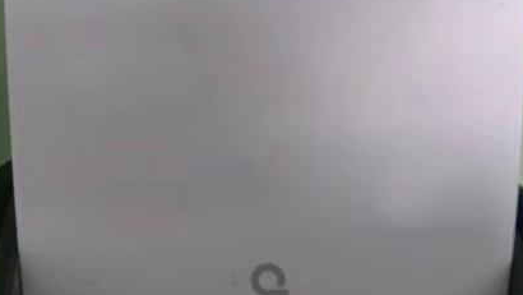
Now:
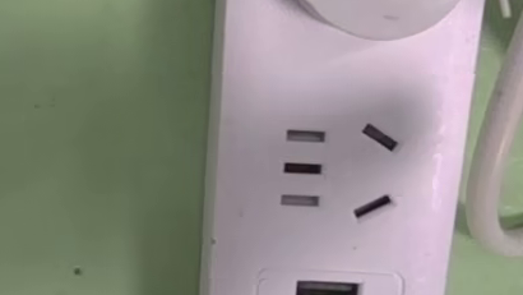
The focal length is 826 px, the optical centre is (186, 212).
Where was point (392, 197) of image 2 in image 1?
out of view
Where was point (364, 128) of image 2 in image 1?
out of view
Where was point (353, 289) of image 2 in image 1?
out of view
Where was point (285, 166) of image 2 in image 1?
out of view
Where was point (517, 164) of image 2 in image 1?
out of view
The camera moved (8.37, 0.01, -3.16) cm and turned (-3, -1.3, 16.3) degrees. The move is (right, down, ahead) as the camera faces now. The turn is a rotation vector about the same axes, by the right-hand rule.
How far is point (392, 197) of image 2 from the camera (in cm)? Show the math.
In image 1: out of view, so can't triangulate
Estimated depth ≈ 16.0 cm
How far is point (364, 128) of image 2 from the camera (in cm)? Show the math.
In image 1: out of view, so can't triangulate
Estimated depth ≈ 15.7 cm
